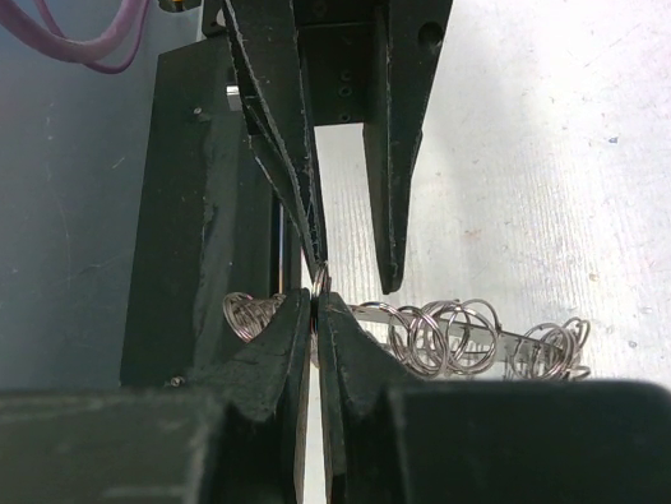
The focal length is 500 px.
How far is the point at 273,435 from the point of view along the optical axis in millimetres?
58

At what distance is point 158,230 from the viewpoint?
434 mm

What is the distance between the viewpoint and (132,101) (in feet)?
1.637

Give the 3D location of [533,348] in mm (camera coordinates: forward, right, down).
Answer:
(298, 116, 57)

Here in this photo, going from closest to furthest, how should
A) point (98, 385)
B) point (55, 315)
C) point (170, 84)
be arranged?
point (98, 385) < point (55, 315) < point (170, 84)

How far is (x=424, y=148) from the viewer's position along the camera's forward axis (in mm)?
373

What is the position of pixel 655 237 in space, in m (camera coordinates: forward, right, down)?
(0.303, 0.191, -0.008)

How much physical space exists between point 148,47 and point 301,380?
0.515 metres

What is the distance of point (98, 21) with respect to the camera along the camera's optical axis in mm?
559

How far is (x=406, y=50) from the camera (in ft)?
0.485

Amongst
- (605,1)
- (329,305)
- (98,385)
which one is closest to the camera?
(329,305)

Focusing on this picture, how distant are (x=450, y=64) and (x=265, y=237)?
19.7cm

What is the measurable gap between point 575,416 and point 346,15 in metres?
0.160

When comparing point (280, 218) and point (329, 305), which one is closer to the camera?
point (329, 305)

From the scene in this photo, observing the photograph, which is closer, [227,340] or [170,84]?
[227,340]

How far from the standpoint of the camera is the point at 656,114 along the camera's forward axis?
0.324 meters

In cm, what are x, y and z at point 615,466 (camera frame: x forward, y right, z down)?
(3.1, 1.7, 1.3)

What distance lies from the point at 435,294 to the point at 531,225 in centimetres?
7.6

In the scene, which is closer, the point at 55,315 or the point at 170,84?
the point at 55,315

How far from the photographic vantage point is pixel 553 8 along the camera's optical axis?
0.372 metres

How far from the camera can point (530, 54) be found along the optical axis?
36.7cm

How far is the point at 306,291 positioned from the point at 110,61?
496 millimetres

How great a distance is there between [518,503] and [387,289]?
14.2cm
